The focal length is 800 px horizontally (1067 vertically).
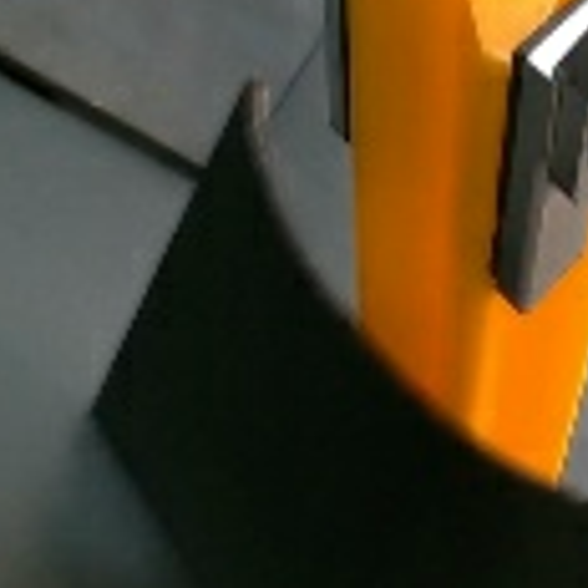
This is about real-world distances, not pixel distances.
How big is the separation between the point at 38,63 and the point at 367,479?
11.61 inches

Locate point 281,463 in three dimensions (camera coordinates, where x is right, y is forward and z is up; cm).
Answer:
(-0.2, 17.1, -2.7)

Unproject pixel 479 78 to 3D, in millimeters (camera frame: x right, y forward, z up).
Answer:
(29, 121, 25)

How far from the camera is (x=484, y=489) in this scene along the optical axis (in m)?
0.143

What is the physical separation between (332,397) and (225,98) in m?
0.356

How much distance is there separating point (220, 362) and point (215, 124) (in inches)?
12.68

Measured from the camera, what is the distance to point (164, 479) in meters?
0.190

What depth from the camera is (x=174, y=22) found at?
47.2 centimetres

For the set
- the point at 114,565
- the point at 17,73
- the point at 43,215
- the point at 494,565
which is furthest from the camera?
the point at 17,73

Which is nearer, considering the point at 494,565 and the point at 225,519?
the point at 494,565

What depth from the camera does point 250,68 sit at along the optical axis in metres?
0.526

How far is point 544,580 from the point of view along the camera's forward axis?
13.4cm

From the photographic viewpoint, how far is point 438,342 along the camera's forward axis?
15.0 cm

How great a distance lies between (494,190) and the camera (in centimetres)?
13.0

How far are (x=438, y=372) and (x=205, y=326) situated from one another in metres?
0.061

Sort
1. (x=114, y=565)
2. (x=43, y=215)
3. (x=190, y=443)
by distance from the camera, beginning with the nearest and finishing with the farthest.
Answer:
(x=114, y=565) < (x=190, y=443) < (x=43, y=215)

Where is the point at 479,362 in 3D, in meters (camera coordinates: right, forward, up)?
(0.036, 0.150, -0.010)

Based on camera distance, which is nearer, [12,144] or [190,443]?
[190,443]

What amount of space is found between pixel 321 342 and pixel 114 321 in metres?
0.110

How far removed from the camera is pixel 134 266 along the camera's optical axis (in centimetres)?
31.0

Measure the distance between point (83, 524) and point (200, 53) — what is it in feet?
1.137

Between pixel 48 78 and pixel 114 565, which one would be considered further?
pixel 48 78

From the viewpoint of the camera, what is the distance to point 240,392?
18.1cm
